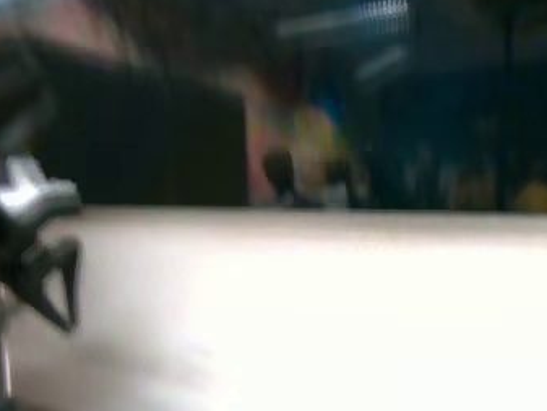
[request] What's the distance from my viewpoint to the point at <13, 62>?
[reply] roughly 41cm
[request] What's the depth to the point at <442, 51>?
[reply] roughly 69cm
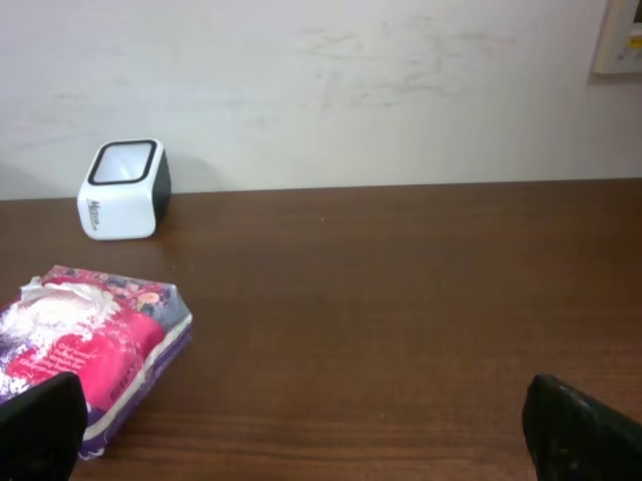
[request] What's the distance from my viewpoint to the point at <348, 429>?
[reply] roughly 28cm
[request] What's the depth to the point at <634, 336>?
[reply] roughly 35cm
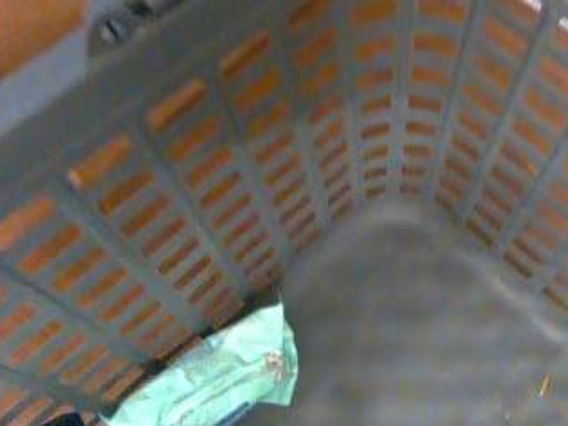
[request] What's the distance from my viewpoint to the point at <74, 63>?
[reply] roughly 21cm
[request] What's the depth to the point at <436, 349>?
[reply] roughly 39cm
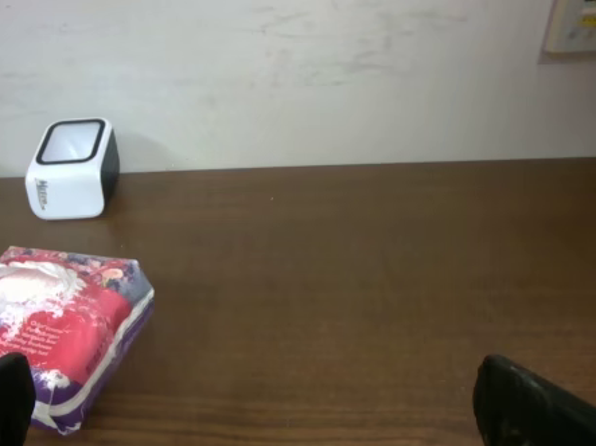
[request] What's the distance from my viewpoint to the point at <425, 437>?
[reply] roughly 27cm
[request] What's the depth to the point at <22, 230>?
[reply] roughly 47cm
